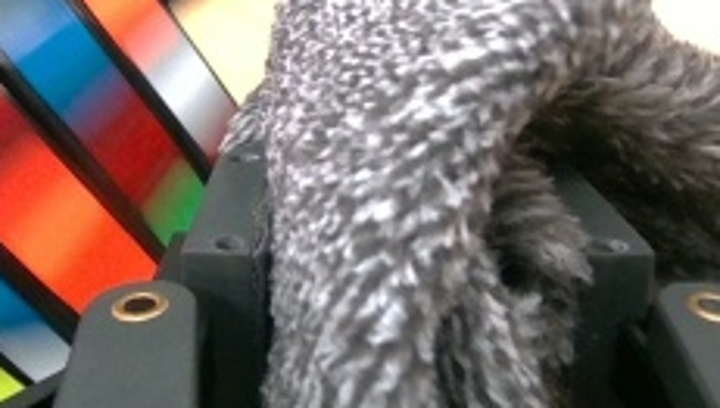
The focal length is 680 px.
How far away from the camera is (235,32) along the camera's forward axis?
0.481 meters

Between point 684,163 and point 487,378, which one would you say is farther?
point 684,163

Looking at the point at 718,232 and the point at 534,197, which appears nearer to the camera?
the point at 534,197

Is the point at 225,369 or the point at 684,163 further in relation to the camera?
the point at 684,163

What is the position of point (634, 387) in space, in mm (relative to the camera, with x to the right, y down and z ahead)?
(31, 20, 79)

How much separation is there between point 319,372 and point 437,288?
0.014 metres

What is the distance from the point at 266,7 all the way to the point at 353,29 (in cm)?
44.4

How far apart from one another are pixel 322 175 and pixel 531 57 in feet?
0.083

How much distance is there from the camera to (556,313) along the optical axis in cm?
8.0

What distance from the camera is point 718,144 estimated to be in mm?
96

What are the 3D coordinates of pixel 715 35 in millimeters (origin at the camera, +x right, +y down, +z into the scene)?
(159, -76, 304)

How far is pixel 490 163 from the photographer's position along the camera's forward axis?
0.229ft

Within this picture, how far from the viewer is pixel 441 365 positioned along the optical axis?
0.236 feet

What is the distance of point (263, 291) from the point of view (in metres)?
0.080

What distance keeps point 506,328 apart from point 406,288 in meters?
0.014

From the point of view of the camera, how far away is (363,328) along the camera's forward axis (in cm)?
6.7

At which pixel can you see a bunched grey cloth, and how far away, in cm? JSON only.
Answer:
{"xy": [481, 63], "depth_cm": 7.0}

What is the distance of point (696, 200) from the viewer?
11.2 centimetres
